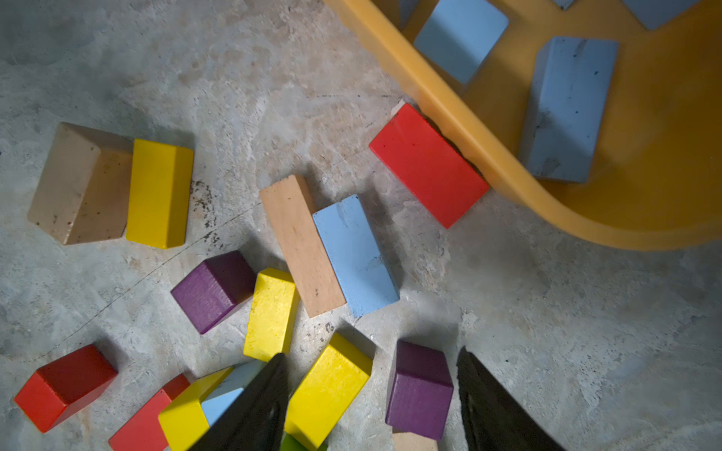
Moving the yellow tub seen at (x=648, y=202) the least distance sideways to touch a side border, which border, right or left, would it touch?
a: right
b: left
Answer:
a
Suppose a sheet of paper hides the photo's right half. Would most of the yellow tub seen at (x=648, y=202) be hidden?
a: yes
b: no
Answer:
a
